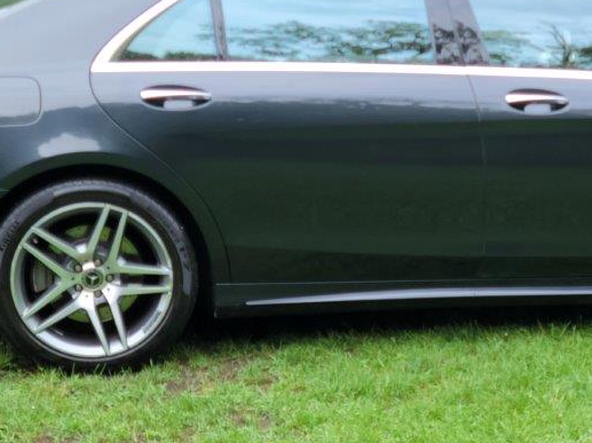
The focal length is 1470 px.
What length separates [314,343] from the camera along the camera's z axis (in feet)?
18.7

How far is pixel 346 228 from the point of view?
5468 mm

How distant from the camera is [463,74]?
18.0 feet

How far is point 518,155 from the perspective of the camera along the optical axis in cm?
548

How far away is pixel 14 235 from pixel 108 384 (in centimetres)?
61

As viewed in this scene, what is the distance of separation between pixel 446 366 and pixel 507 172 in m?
0.77

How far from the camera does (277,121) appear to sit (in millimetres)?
5331

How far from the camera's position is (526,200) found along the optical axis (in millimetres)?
5535

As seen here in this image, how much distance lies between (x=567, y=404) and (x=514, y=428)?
1.03 feet

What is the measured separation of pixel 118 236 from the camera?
5.29 metres

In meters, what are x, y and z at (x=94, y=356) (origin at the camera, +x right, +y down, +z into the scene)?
(-0.71, 0.47, 5.33)

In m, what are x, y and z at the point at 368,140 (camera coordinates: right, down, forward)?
(0.27, -0.30, 5.40)

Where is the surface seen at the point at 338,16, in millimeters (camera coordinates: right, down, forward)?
(159, -777, 5537)

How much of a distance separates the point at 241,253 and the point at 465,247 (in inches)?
33.5

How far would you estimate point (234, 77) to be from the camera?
536cm

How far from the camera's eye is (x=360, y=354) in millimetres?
5554

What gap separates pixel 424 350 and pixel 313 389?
0.60 m

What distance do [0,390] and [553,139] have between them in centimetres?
219
